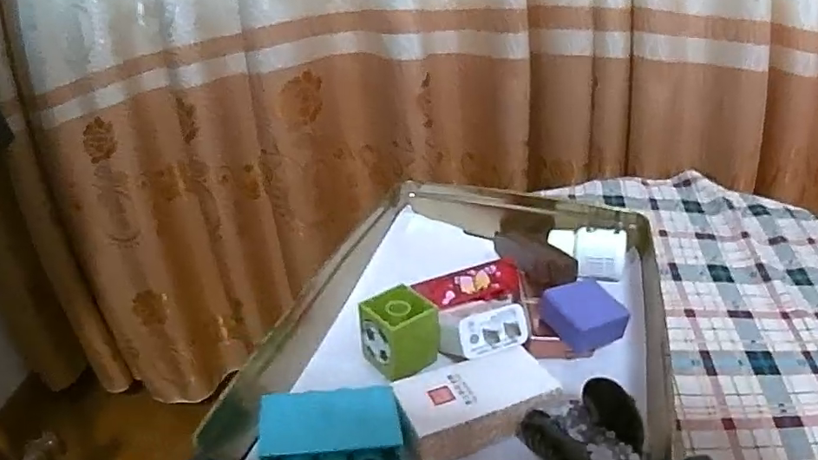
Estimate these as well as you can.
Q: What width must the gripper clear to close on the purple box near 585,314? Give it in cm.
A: Roughly 4.7 cm.
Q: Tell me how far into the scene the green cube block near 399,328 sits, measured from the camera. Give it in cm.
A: Roughly 26.9 cm.
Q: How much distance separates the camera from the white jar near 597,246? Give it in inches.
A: Roughly 14.0 in.
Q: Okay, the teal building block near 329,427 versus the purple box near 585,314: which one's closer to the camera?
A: The teal building block.
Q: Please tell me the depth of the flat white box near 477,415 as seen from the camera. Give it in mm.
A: Roughly 240 mm.
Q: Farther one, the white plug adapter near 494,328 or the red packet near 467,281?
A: The red packet.
